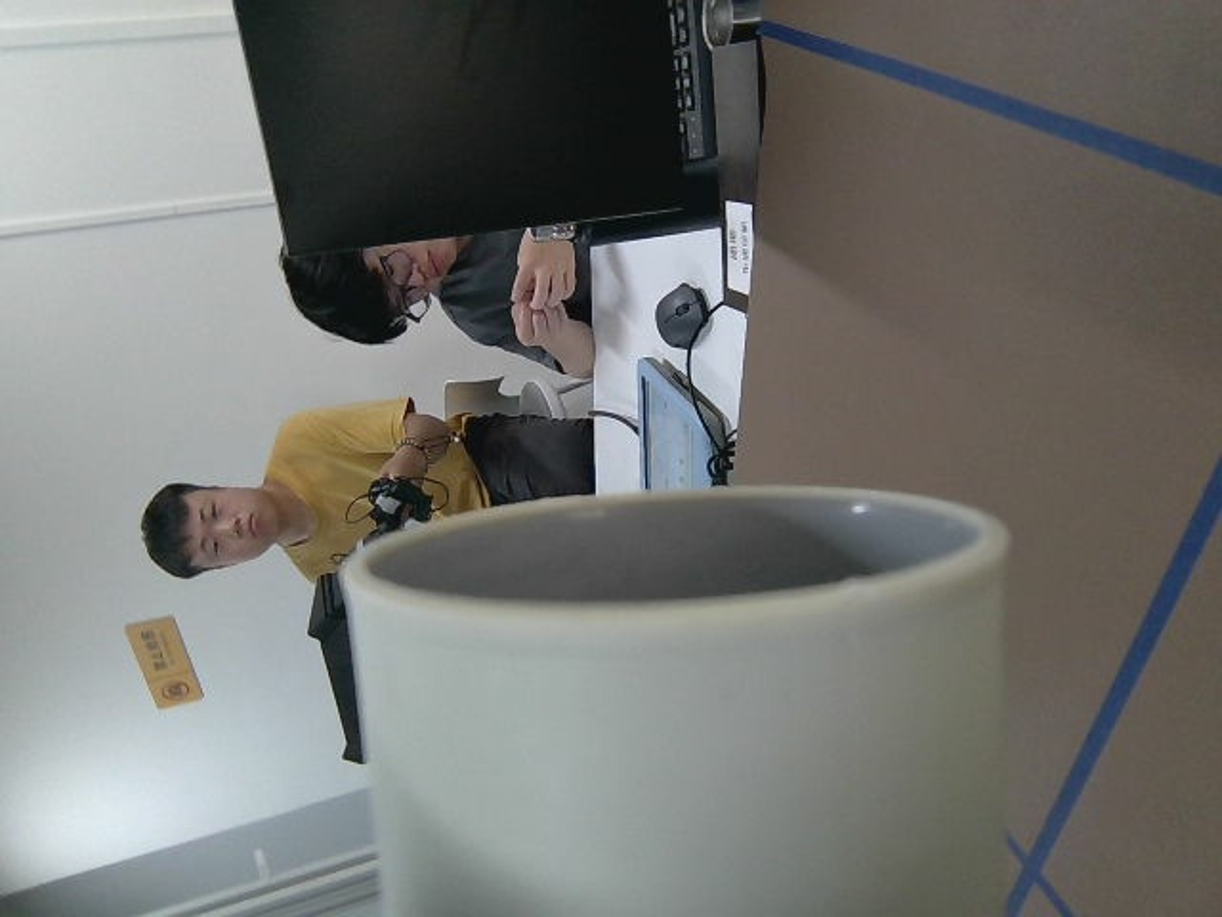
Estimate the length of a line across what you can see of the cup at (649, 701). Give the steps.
Real size ≈ 8.4 cm
Edge pixels: (361, 701), (1001, 701)
Apparent size = 1001 − 361 = 640 px
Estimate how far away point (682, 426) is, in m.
1.122
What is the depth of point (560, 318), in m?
1.410
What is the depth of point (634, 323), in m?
1.295
